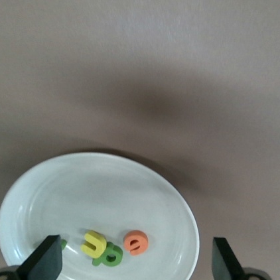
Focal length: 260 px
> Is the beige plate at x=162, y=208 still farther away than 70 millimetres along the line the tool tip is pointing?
yes
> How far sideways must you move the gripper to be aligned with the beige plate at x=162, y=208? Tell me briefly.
18 millimetres to the right to line up with the beige plate at x=162, y=208.
